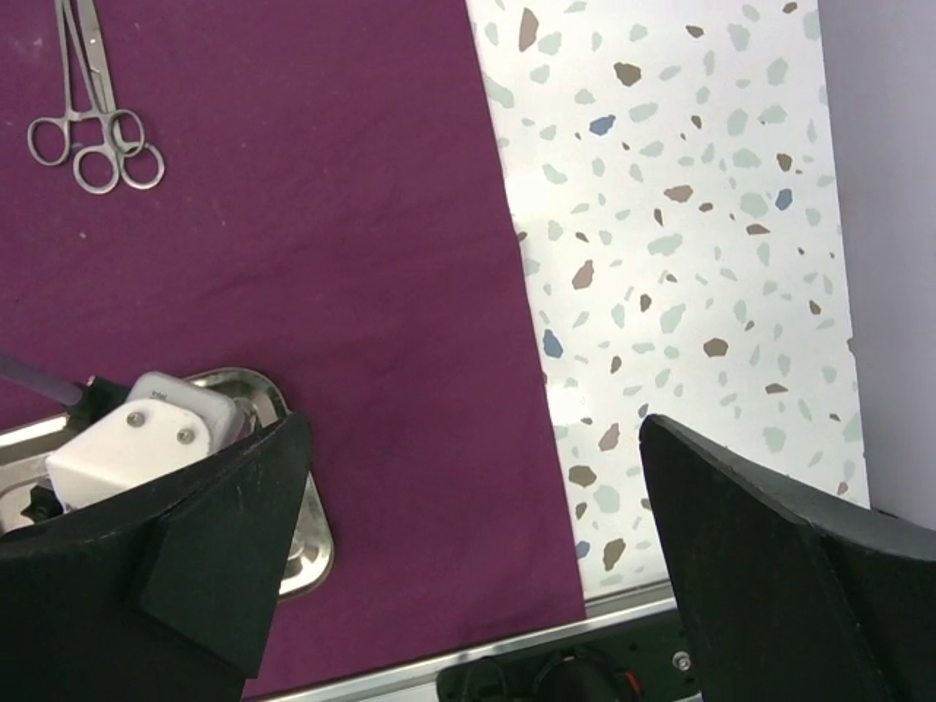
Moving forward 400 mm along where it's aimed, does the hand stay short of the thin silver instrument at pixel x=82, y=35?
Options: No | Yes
No
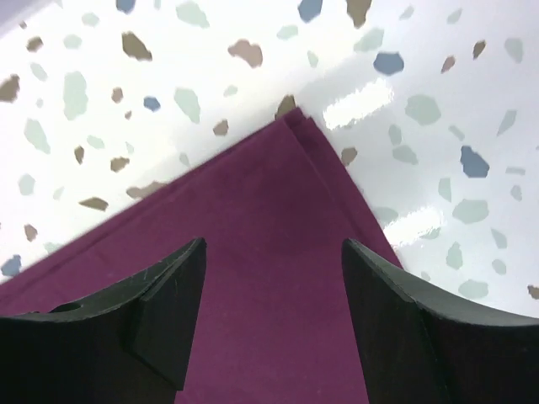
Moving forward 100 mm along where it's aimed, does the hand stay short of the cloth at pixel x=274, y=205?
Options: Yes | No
No
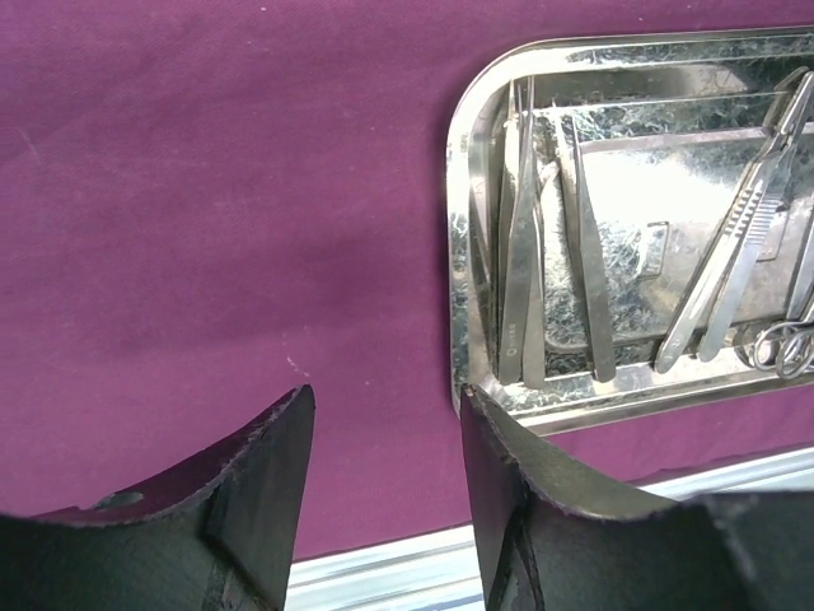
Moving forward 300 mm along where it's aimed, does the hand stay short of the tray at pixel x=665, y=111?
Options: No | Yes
No
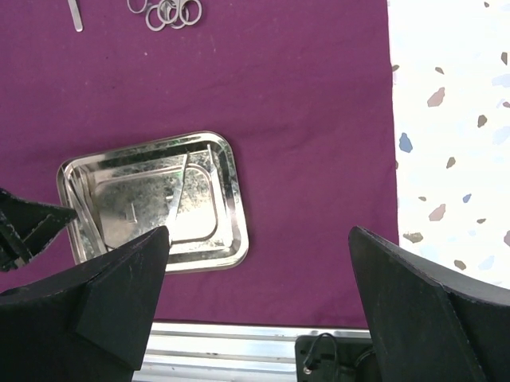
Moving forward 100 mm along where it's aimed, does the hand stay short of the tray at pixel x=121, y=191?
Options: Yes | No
Yes
